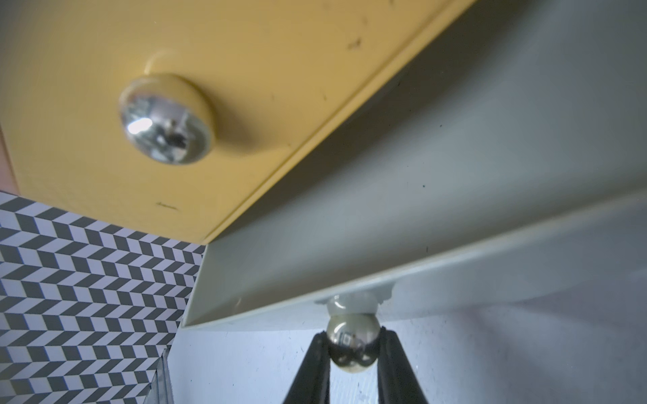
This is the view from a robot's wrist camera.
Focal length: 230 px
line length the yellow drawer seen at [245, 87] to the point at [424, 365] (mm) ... 138
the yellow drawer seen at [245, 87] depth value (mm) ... 52
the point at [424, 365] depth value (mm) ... 117
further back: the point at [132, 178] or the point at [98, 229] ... point at [98, 229]
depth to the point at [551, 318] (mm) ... 92
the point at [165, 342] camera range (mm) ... 545
